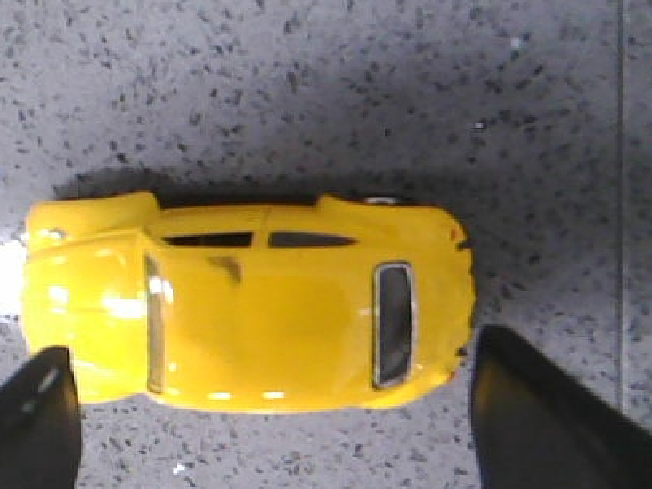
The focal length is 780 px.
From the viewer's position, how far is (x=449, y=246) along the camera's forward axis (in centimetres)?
17.3

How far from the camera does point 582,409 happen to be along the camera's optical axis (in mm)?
93

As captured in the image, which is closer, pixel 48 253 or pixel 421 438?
pixel 48 253

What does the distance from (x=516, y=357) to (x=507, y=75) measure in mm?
96

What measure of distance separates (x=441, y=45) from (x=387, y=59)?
0.042 ft

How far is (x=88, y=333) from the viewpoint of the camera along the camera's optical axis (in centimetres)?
16.7

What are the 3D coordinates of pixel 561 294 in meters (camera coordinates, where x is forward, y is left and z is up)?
(0.195, -0.056, -0.012)

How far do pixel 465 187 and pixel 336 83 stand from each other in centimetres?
3.9

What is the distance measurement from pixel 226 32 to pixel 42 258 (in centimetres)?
6.7

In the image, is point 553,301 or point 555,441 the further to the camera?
point 553,301

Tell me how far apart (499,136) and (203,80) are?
0.07m

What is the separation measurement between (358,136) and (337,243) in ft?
0.12

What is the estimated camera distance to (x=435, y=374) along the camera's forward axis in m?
0.17

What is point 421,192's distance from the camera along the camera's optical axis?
190 millimetres

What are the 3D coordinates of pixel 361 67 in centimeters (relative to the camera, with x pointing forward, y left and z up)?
(18.4, -0.9, 4.2)

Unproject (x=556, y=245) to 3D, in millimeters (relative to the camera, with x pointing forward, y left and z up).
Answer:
(193, -54, 0)

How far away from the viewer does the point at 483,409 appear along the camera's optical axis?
0.376ft

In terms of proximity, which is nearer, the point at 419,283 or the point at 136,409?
the point at 419,283

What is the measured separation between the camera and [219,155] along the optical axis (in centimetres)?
18.8

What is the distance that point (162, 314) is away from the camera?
0.530 feet

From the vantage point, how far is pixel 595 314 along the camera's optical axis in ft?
0.64

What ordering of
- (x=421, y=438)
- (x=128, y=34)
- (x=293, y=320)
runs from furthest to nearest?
(x=421, y=438)
(x=128, y=34)
(x=293, y=320)

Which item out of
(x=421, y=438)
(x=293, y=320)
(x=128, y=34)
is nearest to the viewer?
(x=293, y=320)
